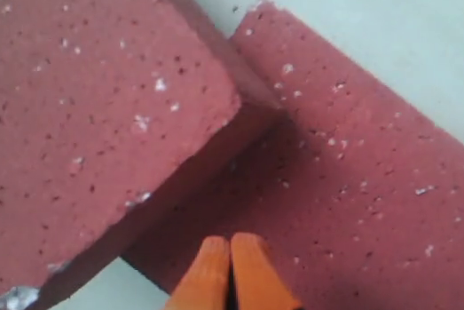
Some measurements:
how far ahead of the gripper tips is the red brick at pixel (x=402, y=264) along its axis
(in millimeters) 40 millimeters
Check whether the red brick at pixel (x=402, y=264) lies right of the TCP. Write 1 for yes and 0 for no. 1
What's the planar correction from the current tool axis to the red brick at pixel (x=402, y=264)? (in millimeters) right: 65 millimeters, down: 27 millimeters
